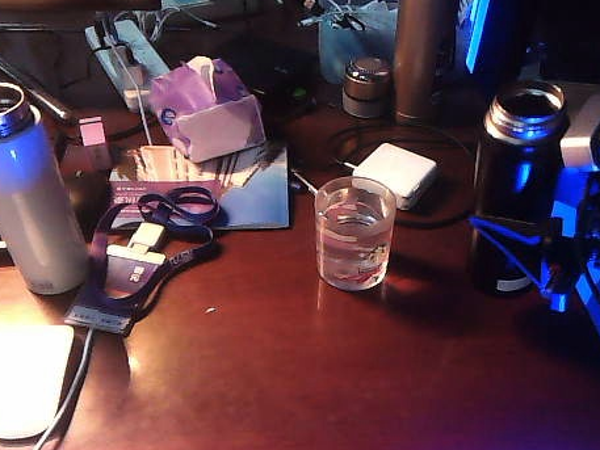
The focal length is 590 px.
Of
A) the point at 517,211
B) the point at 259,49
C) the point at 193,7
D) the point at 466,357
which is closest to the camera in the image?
the point at 517,211

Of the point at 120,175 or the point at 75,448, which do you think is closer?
the point at 75,448

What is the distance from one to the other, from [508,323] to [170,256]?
35.8cm

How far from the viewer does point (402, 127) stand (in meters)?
0.833

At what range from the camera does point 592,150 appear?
0.364 m

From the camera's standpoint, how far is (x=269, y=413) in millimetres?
507

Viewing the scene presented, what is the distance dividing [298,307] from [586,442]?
0.938ft

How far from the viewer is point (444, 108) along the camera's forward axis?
2.846 ft

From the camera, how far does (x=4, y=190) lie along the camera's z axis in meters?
0.525

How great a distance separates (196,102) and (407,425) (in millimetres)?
446

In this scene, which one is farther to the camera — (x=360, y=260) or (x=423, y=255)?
(x=423, y=255)

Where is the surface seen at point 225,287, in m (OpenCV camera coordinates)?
(-0.076, 0.065, 0.616)

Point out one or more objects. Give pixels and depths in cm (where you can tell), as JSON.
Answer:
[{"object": "thermos", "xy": [511, 201], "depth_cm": 45.5}, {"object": "bronze bottle", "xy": [422, 29], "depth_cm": 75.4}, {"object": "white power adapter", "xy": [397, 173], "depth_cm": 70.9}, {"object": "glass cup", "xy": [356, 234]}, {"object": "lanyard", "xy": [141, 244], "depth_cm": 65.3}]

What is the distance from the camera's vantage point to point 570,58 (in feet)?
6.506

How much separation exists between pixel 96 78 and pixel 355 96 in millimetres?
395

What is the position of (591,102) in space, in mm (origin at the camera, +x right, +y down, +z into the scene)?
(198, -83, 397)

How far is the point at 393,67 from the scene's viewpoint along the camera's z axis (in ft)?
2.683

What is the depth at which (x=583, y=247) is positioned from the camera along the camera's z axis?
1.387ft
